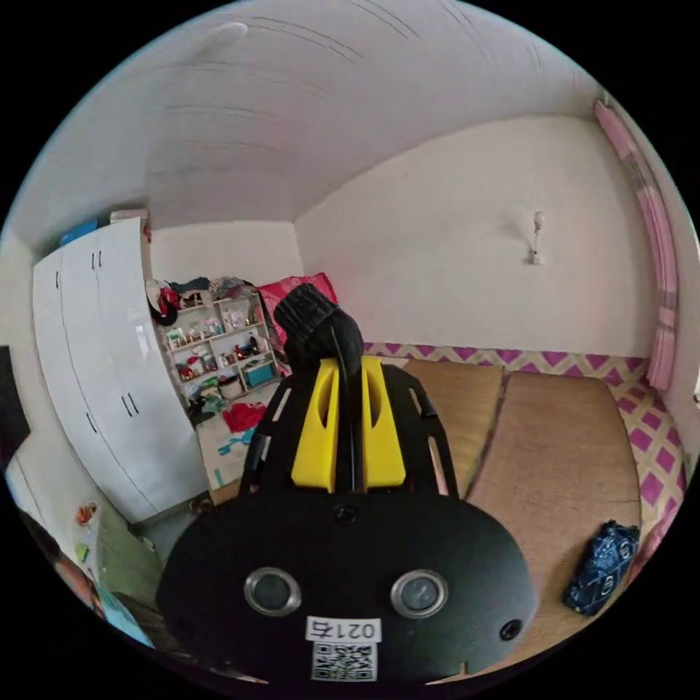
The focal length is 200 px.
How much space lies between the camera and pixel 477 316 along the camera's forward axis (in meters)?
1.68

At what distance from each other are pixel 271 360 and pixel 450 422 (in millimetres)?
2349

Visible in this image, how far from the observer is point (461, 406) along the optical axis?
4.164 ft

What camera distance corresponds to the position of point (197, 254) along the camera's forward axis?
2172 millimetres

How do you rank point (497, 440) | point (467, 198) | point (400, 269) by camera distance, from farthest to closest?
point (400, 269), point (467, 198), point (497, 440)

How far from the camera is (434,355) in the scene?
7.054 feet

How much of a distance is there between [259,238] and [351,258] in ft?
5.24

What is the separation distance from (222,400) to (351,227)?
2.63m

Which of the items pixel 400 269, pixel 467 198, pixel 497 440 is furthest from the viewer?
pixel 400 269

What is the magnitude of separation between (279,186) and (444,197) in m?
1.84

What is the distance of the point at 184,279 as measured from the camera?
211.1cm

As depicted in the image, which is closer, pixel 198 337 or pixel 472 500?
pixel 472 500

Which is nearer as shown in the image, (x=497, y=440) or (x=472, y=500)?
(x=472, y=500)

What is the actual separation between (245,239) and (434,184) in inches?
105.78

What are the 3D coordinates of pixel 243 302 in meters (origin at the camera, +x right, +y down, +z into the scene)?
(-1.521, -0.753, 2.586)

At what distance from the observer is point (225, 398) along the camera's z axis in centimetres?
224.4

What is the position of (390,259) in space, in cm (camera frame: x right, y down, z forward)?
(42.0, -106.4, 211.4)

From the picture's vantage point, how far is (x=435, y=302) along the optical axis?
194.1 cm

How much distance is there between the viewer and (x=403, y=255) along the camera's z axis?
198.6 cm

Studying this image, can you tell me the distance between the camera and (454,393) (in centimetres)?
144.0

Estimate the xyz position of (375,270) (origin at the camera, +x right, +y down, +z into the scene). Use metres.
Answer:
(0.275, -1.014, 2.298)

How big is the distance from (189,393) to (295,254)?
8.826ft

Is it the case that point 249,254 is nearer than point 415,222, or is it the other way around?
point 415,222
